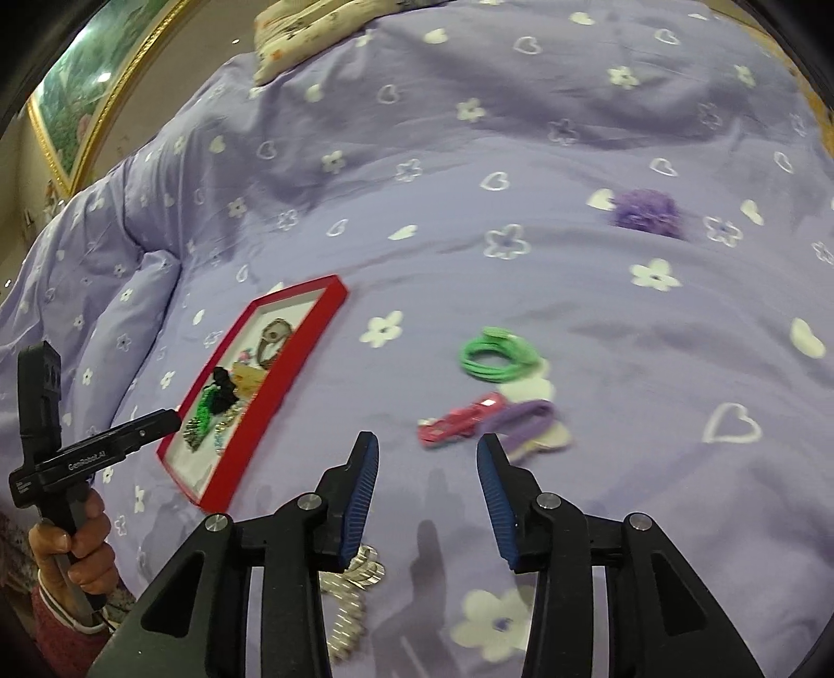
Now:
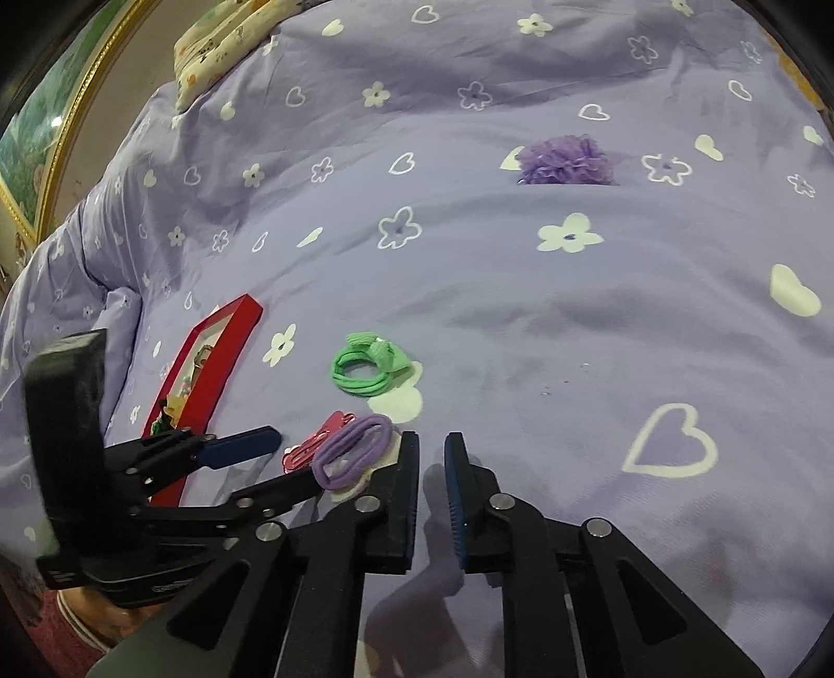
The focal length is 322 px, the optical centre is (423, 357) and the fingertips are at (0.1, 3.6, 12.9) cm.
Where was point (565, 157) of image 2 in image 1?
[653, 211]
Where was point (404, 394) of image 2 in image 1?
[533, 383]
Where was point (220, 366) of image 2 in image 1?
[305, 342]
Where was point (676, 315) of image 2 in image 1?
[730, 346]
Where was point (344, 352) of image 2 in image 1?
[476, 342]
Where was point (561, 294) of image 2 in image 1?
[659, 321]
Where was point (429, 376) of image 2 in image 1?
[557, 371]
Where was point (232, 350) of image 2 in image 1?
[318, 328]
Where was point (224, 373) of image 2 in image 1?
[307, 349]
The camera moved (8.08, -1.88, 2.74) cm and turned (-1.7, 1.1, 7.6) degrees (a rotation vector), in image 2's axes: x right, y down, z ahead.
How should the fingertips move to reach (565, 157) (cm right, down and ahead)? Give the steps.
Same point in image 1: (653, 211)
Lens distortion: too large to triangulate
Estimated depth ≈ 18.6 cm
Right of the camera ≈ 10.4 cm
Down from the camera ≈ -14.7 cm
Offset = (right, down, depth) − fingertips = (10.4, -14.7, 18.6) − (0.1, 3.6, 12.9) = (10.3, -18.3, 5.7) cm
Between the fingers? no
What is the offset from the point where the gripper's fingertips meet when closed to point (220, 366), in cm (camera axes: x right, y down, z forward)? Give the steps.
Same point in image 1: (305, 342)
Lens distortion: too large to triangulate
Estimated depth ≈ 28.4 cm
Right of the camera ≈ -21.0 cm
Down from the camera ≈ 1.0 cm
Offset = (right, down, depth) − fingertips = (-21.0, 1.0, 28.4) − (0.1, 3.6, 12.9) = (-21.1, -2.6, 15.5) cm
Between the fingers? no
